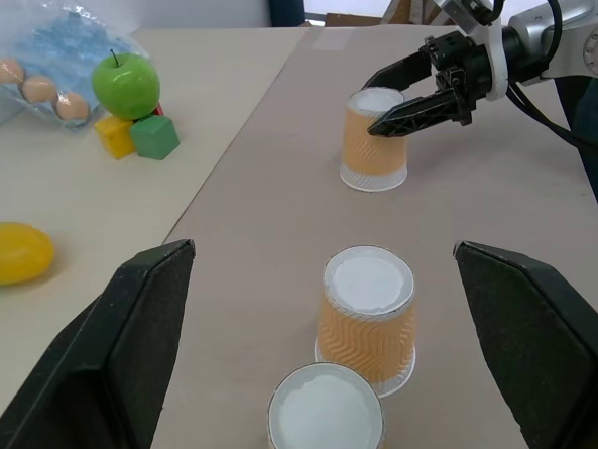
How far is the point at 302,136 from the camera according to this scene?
1.664 feet

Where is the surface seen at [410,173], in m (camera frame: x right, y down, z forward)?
(0.119, -0.055, 0.428)

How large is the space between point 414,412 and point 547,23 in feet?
1.09

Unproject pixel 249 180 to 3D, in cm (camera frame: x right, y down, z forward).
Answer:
(-5.6, -5.1, 45.3)

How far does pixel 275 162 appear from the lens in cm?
47.2

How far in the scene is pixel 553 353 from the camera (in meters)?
0.07

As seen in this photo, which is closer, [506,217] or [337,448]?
[337,448]

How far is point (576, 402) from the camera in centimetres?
6.2

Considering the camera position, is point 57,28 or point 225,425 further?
point 57,28

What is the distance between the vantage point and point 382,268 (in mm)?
234

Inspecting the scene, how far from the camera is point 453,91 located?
344 millimetres

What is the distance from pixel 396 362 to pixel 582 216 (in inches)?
9.55

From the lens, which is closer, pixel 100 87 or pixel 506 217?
pixel 506 217

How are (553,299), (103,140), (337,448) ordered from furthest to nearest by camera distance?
(103,140), (337,448), (553,299)

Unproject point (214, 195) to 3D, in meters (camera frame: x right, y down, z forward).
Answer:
(-0.094, -0.032, 0.439)

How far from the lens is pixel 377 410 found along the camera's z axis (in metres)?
0.18

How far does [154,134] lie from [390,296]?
0.38 metres

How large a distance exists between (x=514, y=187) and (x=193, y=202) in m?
0.33

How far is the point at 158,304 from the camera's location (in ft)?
0.25

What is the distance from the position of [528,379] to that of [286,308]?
257 millimetres

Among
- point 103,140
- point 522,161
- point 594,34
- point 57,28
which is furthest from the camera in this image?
point 57,28

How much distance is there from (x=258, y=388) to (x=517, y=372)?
227mm

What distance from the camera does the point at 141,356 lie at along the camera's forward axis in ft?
0.22
